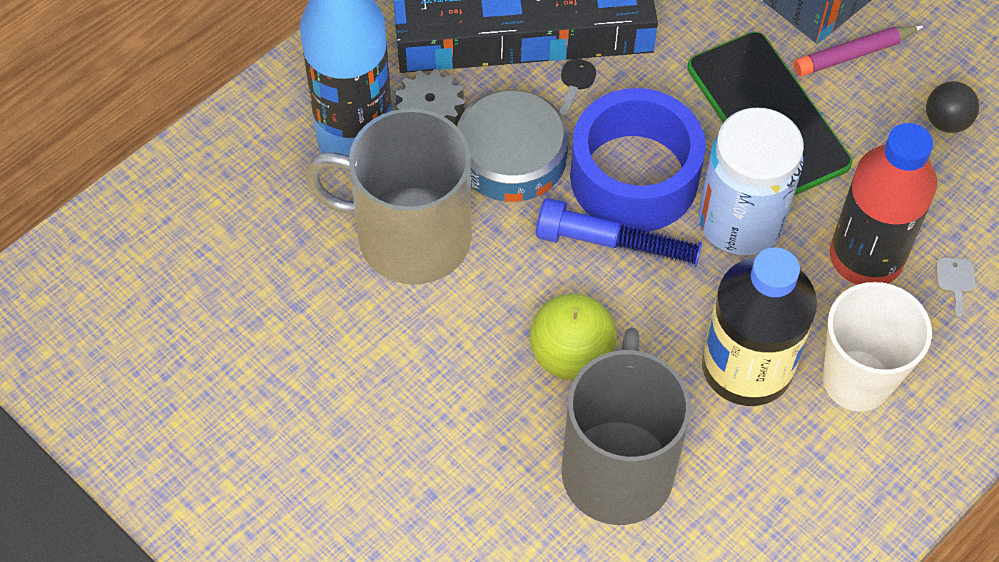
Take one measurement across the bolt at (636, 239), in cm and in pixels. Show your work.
Real size ≈ 12.1 cm
Endpoints: (538, 217), (698, 254)
Apparent size = √((698 - 538)² + (254 - 217)²) = 164 px
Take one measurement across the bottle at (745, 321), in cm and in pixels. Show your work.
Real size ≈ 6.4 cm
Endpoints: (713, 310), (805, 341)
Apparent size = √((805 - 713)² + (341 - 310)²) = 97 px
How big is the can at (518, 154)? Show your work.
Real size ≈ 8.8 cm
Endpoints: (504, 90), (528, 199)
Apparent size = √((528 - 504)² + (199 - 90)²) = 112 px
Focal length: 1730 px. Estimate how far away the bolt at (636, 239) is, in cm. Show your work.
Distance from the camera = focal length · real size / apparent size = 1730 · 12.1 / 164 = 127.6 cm
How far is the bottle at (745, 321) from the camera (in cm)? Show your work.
Distance from the camera = focal length · real size / apparent size = 1730 · 6.4 / 97 = 114.1 cm
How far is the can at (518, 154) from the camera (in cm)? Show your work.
Distance from the camera = focal length · real size / apparent size = 1730 · 8.8 / 112 = 135.9 cm
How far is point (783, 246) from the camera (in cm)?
129.4
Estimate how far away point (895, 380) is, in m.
1.17
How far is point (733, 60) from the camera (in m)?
1.37
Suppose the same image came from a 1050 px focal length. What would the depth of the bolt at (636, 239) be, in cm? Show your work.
Distance from the camera = focal length · real size / apparent size = 1050 · 12.1 / 164 = 77.5 cm
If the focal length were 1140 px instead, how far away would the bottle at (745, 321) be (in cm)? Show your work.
Distance from the camera = focal length · real size / apparent size = 1140 · 6.4 / 97 = 75.2 cm
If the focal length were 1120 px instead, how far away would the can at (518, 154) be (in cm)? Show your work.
Distance from the camera = focal length · real size / apparent size = 1120 · 8.8 / 112 = 88.0 cm
